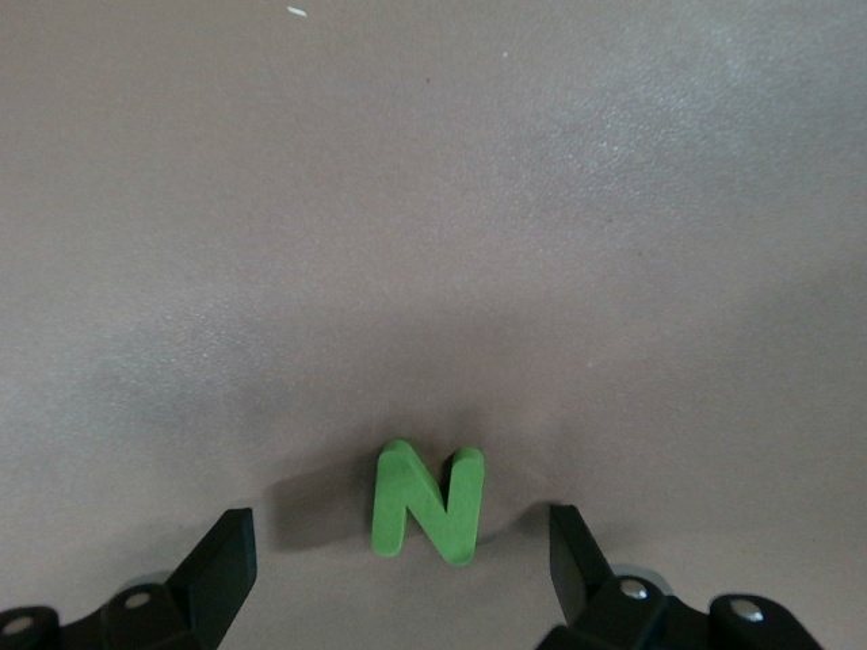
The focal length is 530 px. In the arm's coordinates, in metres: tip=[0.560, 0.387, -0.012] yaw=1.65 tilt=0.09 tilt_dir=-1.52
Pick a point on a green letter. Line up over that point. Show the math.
Green letter: at (404, 484)
Spot straight below the gripper: (402, 517)
Error right in the picture: about 0.003 m
Error up in the picture: about 0.017 m
Picture right, in the arm's axes = (cos(yaw), sin(yaw)) = (cos(1.65), sin(1.65)) = (-0.079, 0.997)
Picture up, in the arm's axes = (-sin(yaw), cos(yaw)) = (-0.997, -0.079)
Move = error right * picture right + error up * picture up = 0.003 * (-0.079, 0.997) + 0.017 * (-0.997, -0.079) = (-0.017, 0.002) m
Target = tip + move = (0.560, 0.387) + (-0.017, 0.002) = (0.543, 0.389) m
Distance to move = sqrt((-0.017)^2 + 0.002^2) = 0.017 m
Already lined up (within 0.02 m)? 0.017 < 0.02, so yes
